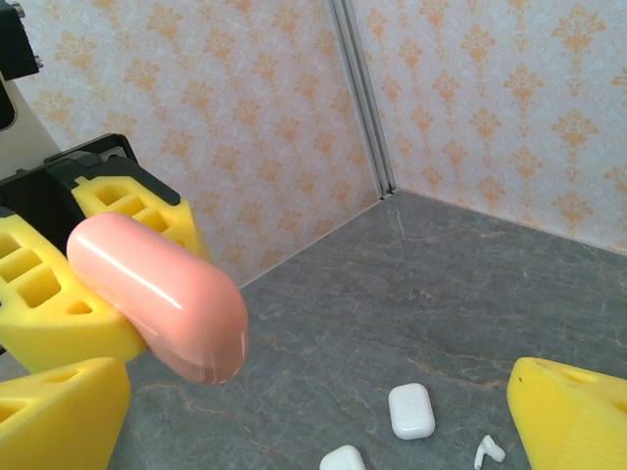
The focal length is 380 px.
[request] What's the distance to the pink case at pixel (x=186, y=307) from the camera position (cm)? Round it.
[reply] 9 centimetres, roughly.
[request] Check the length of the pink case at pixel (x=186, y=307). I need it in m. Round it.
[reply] It comes to about 0.06 metres.
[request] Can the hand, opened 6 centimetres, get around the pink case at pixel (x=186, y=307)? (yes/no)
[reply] yes
